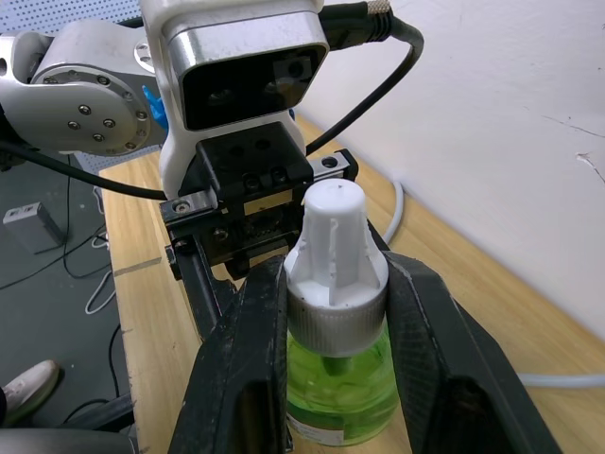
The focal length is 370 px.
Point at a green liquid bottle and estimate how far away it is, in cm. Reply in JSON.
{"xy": [343, 399], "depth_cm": 10.2}
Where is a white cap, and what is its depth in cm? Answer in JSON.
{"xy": [337, 270], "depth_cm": 8.4}
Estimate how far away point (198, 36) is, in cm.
8.9
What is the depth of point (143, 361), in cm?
30.7
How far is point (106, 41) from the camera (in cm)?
18.2
